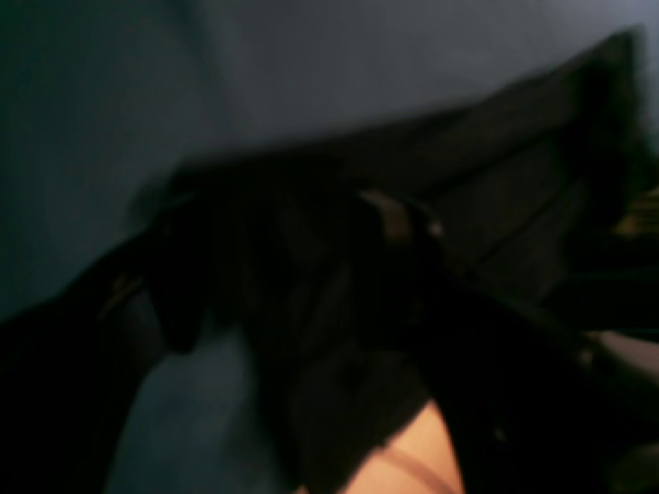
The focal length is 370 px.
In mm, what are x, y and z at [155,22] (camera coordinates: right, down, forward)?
(-86, -111, 176)

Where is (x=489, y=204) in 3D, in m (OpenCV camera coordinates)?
(0.145, -0.039, 0.358)

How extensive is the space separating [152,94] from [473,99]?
0.273 m

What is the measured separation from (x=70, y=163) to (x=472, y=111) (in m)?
0.310

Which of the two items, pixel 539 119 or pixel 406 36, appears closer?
pixel 406 36

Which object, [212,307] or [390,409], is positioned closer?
[212,307]

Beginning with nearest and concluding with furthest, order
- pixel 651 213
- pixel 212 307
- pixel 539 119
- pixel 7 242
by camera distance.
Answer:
pixel 7 242
pixel 212 307
pixel 539 119
pixel 651 213

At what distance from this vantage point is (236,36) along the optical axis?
203mm

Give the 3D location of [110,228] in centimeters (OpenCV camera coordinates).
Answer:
(-10.2, -0.9, 16.5)

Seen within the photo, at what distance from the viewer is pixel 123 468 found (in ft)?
0.562

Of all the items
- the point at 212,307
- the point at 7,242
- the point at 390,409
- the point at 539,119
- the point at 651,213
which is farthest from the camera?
the point at 651,213

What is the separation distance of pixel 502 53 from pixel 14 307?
16.74 inches

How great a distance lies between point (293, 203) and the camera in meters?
0.227

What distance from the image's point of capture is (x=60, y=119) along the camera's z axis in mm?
152

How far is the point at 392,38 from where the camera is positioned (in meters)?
0.277

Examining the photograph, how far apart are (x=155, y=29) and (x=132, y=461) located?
21.4cm

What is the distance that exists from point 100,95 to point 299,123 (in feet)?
0.359

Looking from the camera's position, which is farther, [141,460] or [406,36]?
[406,36]

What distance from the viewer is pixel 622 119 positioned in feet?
1.782

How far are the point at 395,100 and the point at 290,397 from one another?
0.719ft

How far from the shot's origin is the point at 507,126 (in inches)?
14.48

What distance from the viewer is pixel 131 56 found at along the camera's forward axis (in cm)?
16.9

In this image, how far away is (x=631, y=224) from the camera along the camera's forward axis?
3.329 ft
